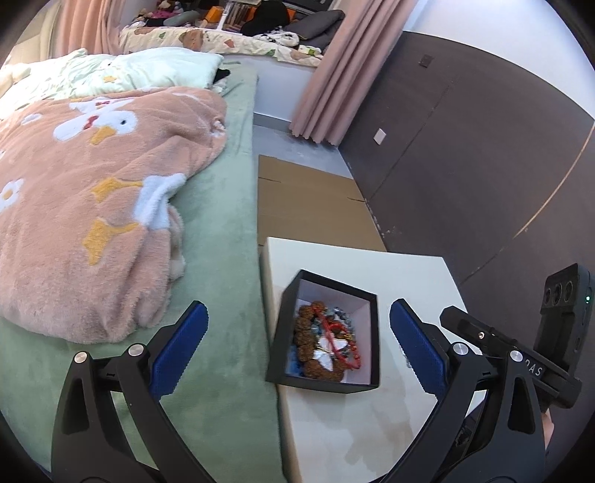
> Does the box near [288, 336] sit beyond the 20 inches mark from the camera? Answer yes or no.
No.
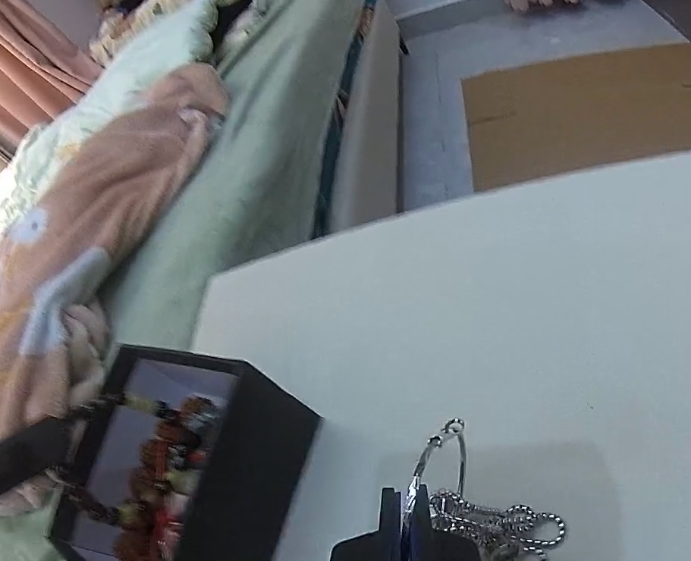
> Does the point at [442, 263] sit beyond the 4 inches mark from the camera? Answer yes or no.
Yes.
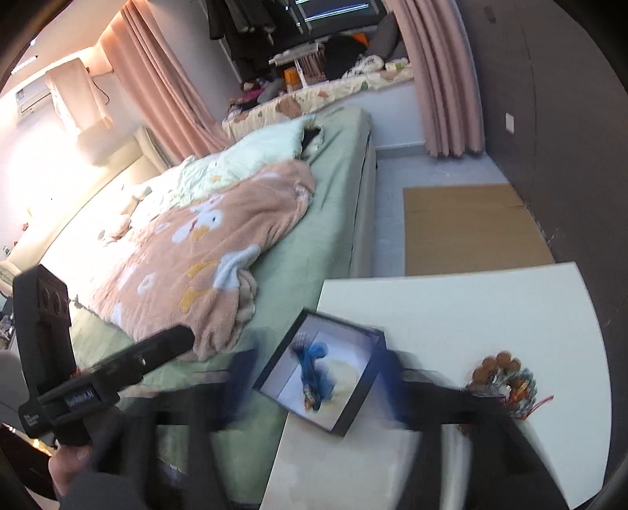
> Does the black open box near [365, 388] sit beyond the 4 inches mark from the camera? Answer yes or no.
Yes.
